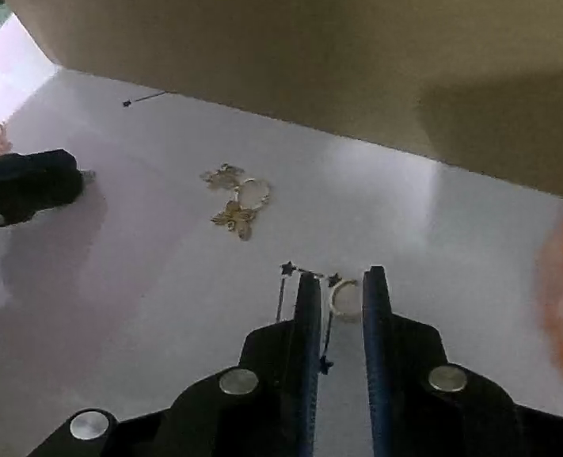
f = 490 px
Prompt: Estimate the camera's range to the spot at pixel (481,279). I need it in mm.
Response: 142 mm.

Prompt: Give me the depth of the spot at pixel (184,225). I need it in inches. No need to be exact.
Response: 7 in.

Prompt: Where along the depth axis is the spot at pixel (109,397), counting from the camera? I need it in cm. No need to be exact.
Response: 16 cm.

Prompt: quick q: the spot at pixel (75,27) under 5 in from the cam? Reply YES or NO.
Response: NO.

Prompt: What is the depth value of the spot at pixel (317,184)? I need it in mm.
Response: 176 mm.

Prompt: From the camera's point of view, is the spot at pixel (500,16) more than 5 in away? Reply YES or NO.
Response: NO.

